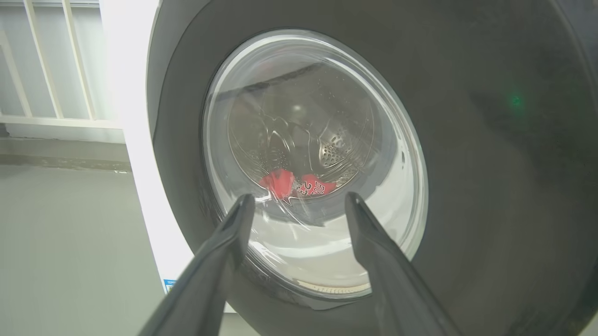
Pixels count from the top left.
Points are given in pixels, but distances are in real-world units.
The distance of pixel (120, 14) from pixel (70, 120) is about 43.5in.
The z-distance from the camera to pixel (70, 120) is 40.1in.
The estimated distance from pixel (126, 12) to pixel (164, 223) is 13.9in.
